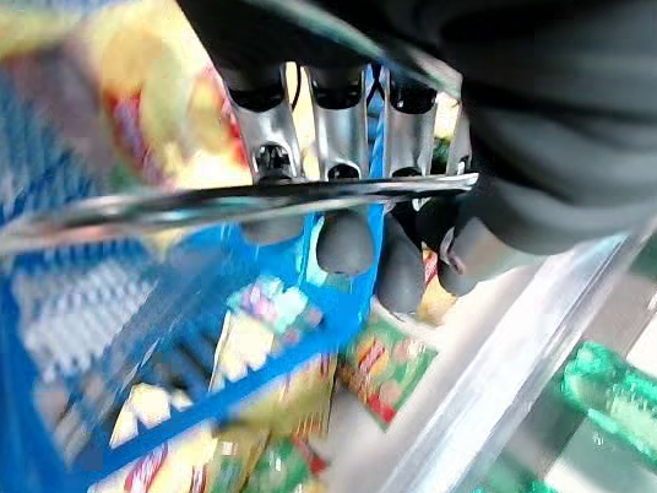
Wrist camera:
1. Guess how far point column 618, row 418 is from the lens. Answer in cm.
27.2 centimetres.
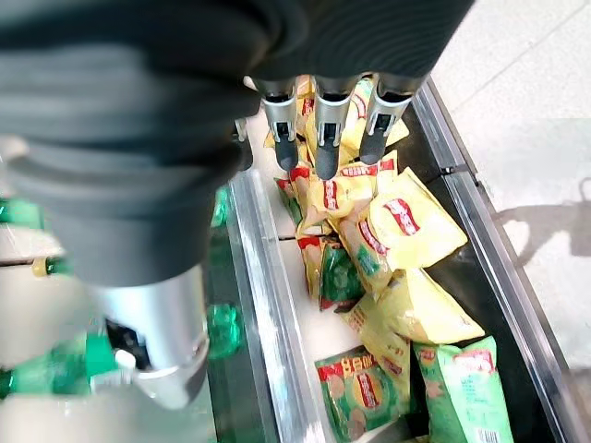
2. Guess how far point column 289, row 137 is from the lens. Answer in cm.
16.8 centimetres.
